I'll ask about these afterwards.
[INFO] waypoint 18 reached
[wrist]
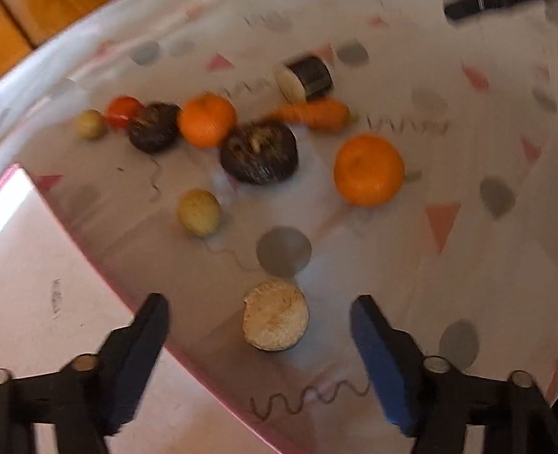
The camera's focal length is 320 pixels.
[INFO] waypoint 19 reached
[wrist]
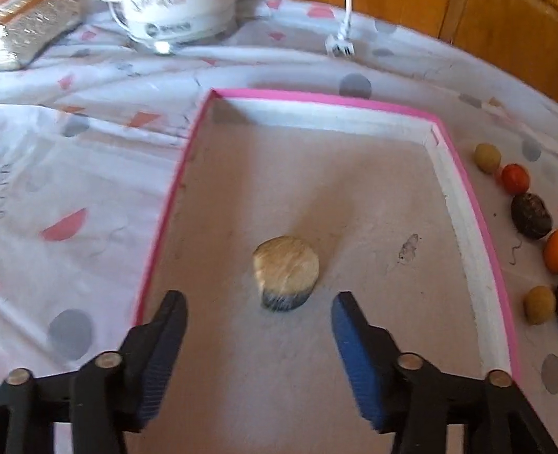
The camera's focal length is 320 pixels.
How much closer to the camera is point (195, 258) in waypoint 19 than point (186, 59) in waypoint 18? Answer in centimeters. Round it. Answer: 9 centimeters
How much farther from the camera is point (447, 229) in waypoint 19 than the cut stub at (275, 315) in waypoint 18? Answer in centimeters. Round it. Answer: 6 centimeters
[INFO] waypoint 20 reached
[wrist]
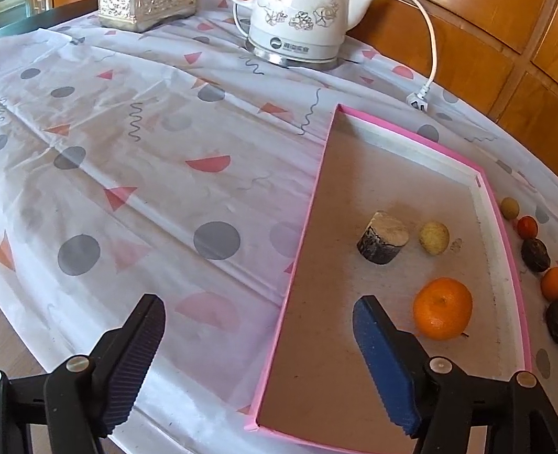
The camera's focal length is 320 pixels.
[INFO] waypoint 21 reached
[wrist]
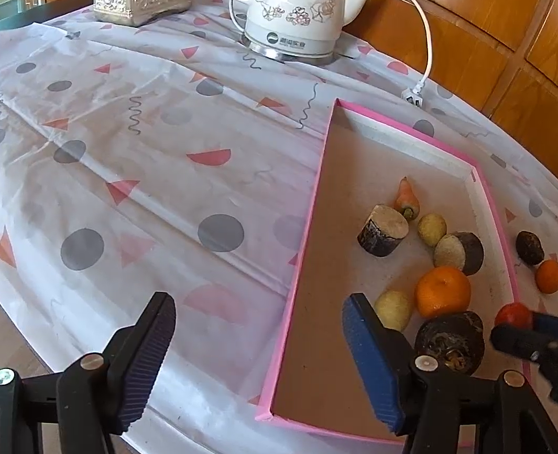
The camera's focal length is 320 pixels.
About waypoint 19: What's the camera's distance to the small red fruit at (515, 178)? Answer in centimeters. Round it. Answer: 23 centimeters
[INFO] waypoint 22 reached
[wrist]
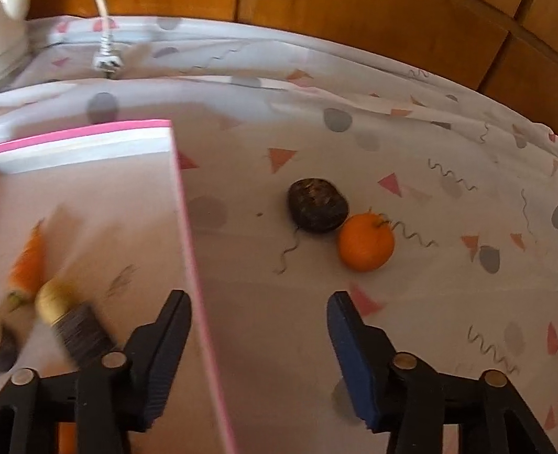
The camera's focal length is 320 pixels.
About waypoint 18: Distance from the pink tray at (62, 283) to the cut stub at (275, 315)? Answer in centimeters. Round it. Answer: 15 centimeters
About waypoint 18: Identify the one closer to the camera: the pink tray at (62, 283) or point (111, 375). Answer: Point (111, 375)
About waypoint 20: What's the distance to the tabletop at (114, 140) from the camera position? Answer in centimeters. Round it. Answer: 25 centimeters
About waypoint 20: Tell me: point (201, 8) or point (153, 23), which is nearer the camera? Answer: Point (153, 23)
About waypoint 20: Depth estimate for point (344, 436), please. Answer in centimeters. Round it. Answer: 15 centimeters
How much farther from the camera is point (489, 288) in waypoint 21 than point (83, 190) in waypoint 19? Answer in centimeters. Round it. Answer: 4 centimeters
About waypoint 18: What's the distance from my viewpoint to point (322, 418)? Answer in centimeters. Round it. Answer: 14 centimeters
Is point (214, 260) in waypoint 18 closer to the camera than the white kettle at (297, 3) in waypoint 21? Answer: Yes
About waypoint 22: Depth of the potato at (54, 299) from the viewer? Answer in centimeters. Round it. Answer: 13 centimeters
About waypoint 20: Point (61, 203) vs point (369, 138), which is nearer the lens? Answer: Point (61, 203)
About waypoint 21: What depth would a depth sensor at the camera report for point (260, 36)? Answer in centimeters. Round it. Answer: 41 centimeters
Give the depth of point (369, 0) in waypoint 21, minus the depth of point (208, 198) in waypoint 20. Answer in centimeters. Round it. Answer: 21 centimeters
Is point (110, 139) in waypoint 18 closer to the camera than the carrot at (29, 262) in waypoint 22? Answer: No
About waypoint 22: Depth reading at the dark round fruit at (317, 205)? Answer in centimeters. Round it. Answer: 22 centimeters
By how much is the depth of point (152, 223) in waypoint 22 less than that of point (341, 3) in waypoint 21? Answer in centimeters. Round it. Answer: 18 centimeters
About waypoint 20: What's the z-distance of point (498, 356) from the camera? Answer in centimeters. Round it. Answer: 19 centimeters
